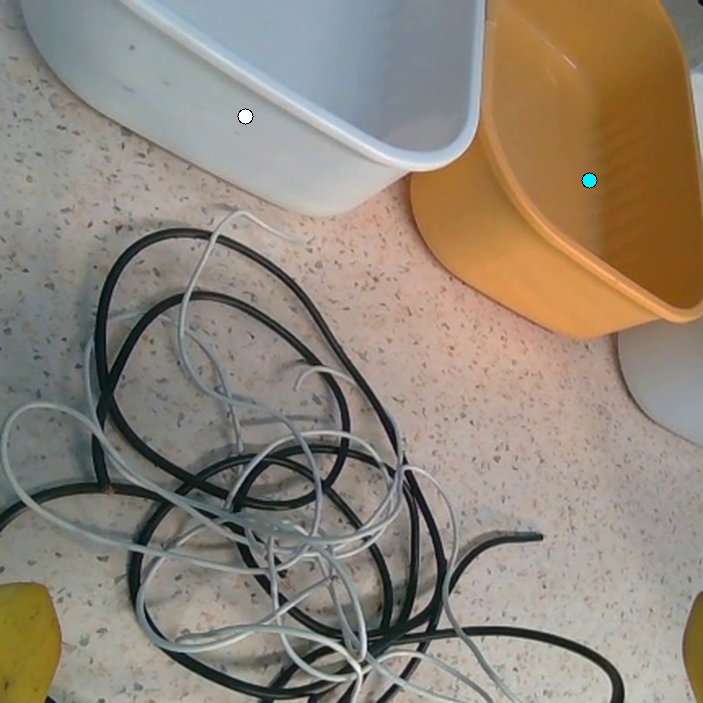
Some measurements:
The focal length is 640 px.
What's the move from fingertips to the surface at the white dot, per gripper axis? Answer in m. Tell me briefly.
About 0.040 metres left, 0.059 metres up and 0.145 metres forward.
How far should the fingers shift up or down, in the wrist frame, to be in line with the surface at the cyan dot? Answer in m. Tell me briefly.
I'd say 0.010 metres up.
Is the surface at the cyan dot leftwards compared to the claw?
no
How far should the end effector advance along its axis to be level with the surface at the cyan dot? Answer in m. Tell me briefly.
Approx. 0.352 metres.
